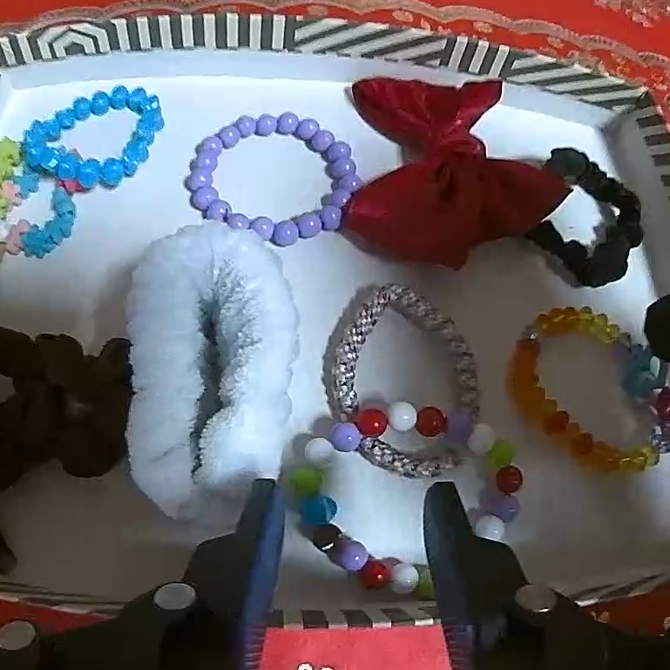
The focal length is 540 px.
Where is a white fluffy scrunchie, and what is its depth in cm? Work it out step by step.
Location: (209, 307)
Edges: (132, 371), (291, 371)
Size in the image = 291 - 132 = 159 px
Physical size ~ 4.1 cm
Depth = focal length * physical size / size in the image = 540 * 4.1 / 159 = 13.9 cm
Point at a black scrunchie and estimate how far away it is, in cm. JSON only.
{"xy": [597, 267], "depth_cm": 20.3}
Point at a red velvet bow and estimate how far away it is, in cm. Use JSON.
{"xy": [451, 200], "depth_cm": 19.1}
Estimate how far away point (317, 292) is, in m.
0.190
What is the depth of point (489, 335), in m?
0.195
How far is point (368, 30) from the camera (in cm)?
20.0
